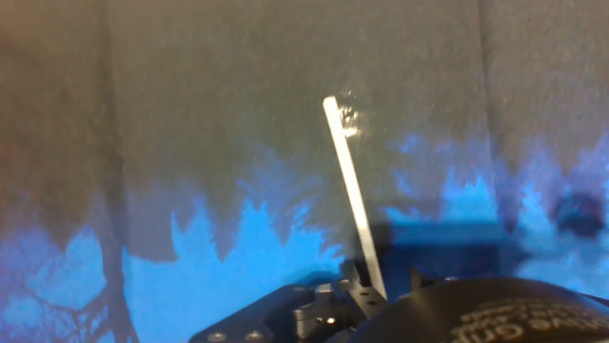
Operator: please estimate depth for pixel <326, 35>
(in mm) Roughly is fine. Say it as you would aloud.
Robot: Two hundred fifty-six millimetres
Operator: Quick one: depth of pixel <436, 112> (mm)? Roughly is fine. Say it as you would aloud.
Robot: Two hundred forty-eight millimetres
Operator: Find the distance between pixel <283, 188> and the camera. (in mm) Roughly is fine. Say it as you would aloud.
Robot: Two hundred sixty millimetres
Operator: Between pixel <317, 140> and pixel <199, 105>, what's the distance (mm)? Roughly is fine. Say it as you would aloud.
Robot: Seventy-seven millimetres
